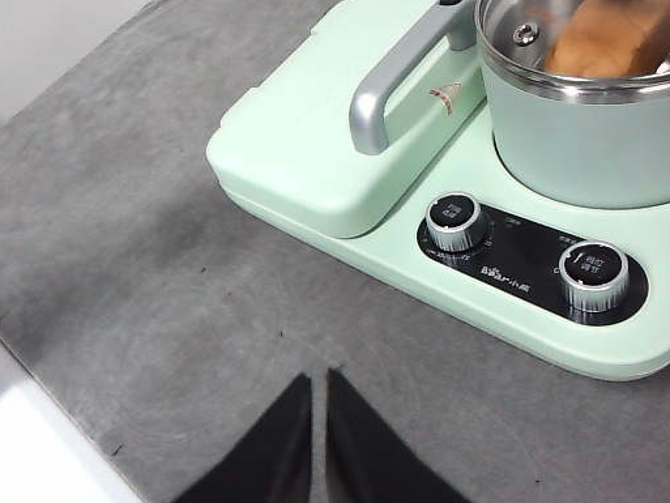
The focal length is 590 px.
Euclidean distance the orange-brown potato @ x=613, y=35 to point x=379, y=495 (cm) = 31.1
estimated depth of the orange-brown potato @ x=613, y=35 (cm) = 31.4
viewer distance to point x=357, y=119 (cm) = 37.8
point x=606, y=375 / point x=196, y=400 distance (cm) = 27.0
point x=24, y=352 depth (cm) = 50.9
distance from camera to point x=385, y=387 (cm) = 38.4
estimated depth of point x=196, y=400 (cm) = 42.4
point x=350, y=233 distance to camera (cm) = 39.2
